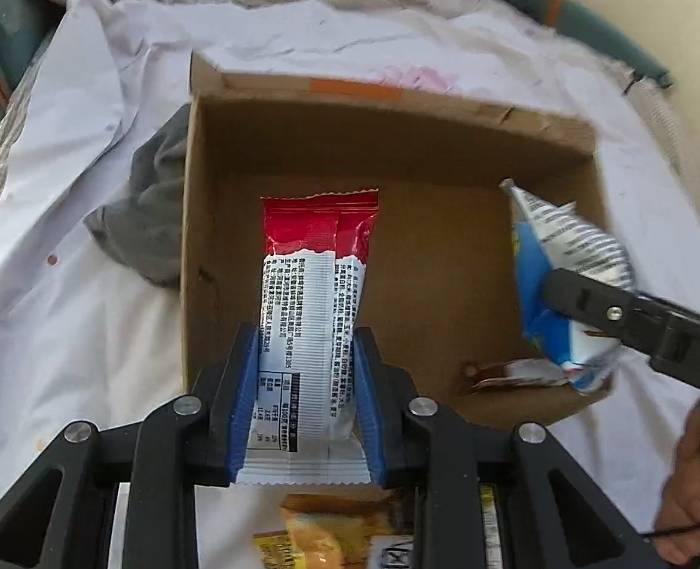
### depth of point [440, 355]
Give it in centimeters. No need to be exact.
28 centimeters

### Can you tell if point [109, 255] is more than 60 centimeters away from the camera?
no

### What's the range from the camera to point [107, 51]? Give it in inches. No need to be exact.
12 inches

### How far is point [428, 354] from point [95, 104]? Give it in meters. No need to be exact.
0.42 meters

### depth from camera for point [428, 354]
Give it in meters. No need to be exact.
0.28 meters

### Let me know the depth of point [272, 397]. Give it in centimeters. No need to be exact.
11 centimeters

